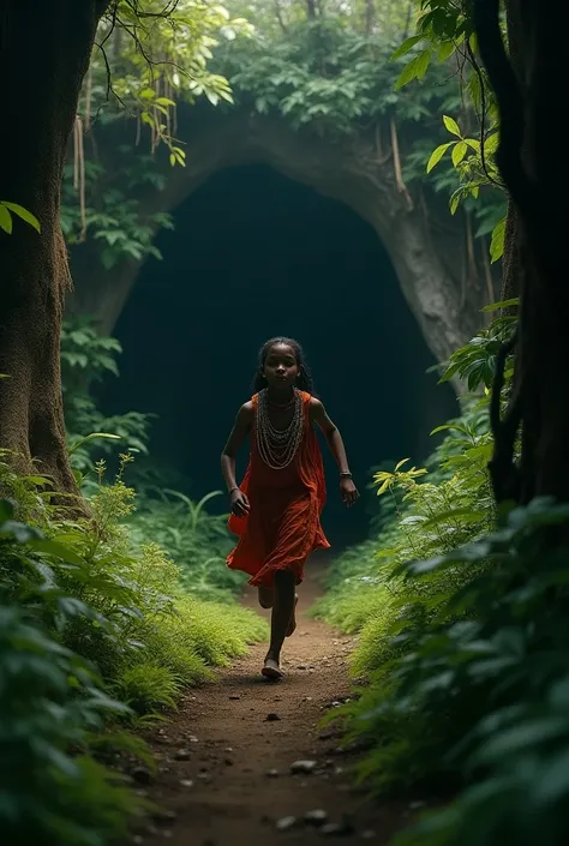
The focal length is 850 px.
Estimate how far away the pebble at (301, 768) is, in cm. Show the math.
Edge pixels: (290, 767), (316, 767)
Actual span ≈ 9.3 cm
Apparent span = 316 - 290 = 26 px
Distance = focal length * actual span / apparent span = 850 * 9.3 / 26 = 304.0 cm
